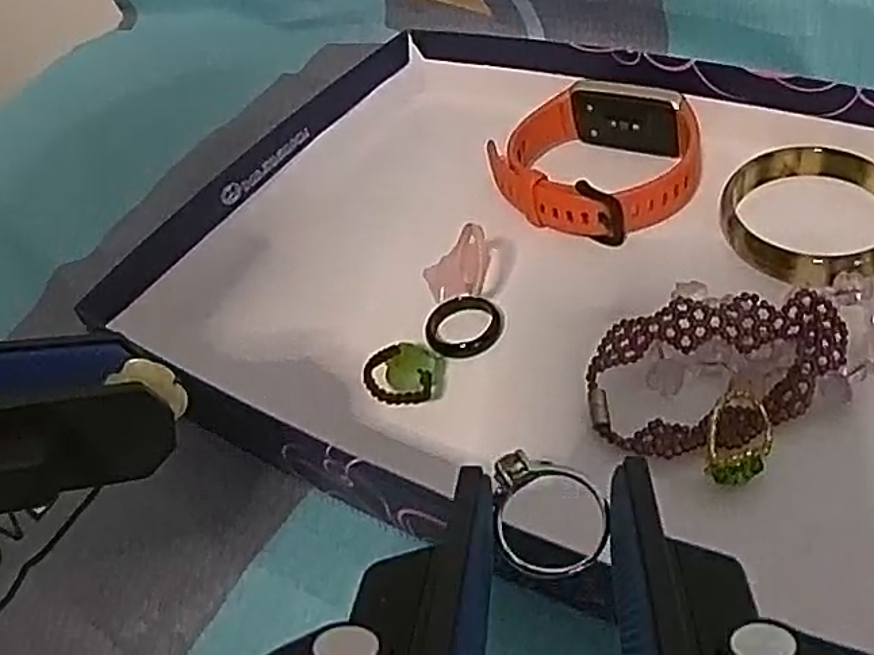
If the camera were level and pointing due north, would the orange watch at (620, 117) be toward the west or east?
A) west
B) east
B

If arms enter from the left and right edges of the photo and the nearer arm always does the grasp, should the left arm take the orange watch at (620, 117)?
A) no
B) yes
A

